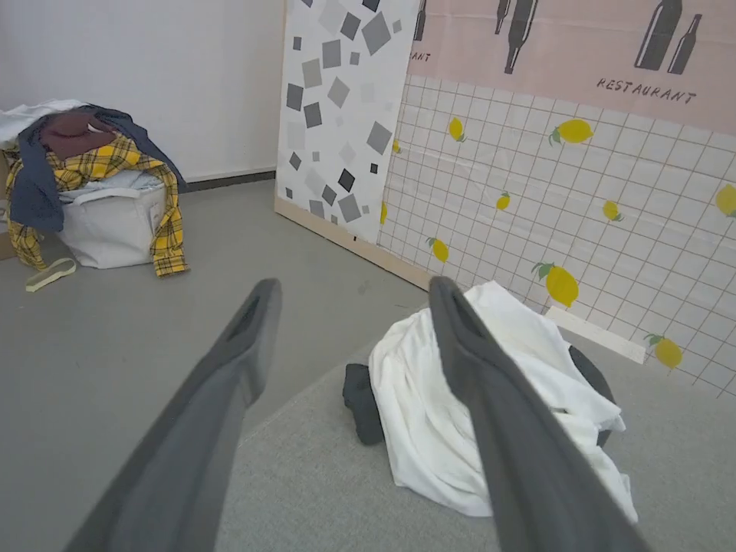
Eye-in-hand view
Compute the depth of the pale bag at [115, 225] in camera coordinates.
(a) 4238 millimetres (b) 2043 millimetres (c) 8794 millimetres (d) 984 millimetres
(d) 984 millimetres
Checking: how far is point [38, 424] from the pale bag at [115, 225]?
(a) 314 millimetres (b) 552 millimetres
(b) 552 millimetres
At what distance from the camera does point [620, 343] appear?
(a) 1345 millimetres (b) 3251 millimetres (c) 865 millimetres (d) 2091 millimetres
(c) 865 millimetres
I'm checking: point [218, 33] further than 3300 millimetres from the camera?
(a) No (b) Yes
(a) No
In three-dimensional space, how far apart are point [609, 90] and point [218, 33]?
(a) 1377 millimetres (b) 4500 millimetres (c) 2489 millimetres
(a) 1377 millimetres
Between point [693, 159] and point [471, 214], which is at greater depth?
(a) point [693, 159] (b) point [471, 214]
(b) point [471, 214]
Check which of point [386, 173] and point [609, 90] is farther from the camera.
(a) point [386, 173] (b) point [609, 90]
(a) point [386, 173]
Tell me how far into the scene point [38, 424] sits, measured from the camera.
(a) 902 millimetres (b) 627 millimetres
(b) 627 millimetres
